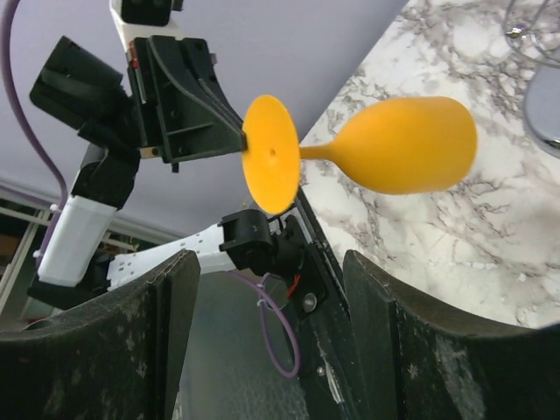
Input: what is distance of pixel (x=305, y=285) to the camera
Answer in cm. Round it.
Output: Around 56 centimetres
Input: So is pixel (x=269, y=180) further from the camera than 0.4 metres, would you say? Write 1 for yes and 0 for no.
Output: 0
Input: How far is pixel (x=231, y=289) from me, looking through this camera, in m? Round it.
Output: Around 0.76 metres
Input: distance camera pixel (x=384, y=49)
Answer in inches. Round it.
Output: Around 24 inches
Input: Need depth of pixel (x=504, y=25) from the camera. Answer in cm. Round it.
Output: Around 43 centimetres
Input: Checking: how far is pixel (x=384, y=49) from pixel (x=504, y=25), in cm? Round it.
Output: Around 21 centimetres
